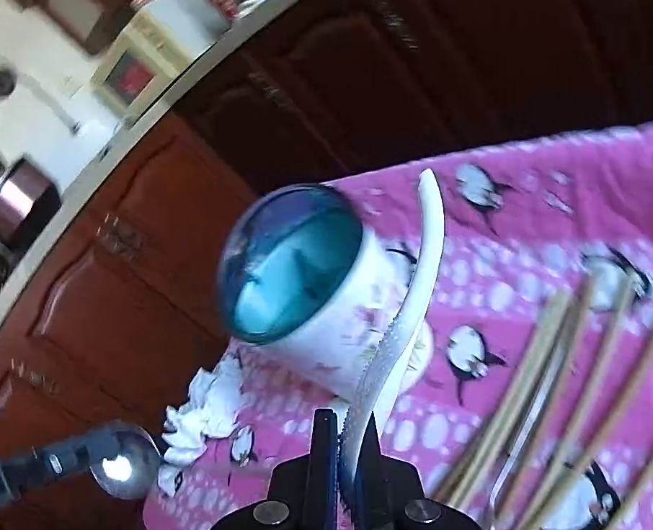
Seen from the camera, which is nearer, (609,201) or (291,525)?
(291,525)

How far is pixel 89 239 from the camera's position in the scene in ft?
3.56

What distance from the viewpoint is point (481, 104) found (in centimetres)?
88.7

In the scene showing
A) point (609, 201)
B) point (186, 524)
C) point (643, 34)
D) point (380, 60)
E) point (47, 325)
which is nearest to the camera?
point (609, 201)

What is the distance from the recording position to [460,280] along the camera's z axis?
349 mm

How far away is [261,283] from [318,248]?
0.173ft

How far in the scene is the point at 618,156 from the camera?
25.3 cm

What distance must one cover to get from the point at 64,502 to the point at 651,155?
1383 millimetres

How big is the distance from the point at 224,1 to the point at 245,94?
38.4cm

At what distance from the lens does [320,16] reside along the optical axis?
0.86m

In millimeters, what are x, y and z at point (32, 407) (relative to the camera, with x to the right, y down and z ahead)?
(-764, 347, 924)

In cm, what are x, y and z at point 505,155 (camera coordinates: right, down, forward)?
(14.2, -9.1, 33.0)

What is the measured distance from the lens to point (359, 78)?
961 millimetres

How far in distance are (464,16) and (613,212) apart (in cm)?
65.6

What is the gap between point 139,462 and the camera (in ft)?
0.71

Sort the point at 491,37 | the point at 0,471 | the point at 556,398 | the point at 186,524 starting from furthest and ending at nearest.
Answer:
the point at 491,37 → the point at 186,524 → the point at 556,398 → the point at 0,471

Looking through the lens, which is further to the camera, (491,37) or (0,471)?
(491,37)

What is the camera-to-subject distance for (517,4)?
665 millimetres

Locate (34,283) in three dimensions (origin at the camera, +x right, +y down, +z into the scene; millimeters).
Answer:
(-751, 28, 971)

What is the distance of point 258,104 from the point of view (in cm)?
115.2

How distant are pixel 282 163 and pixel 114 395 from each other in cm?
82.7

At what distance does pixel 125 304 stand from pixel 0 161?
30.42 inches

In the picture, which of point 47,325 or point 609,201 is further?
point 47,325
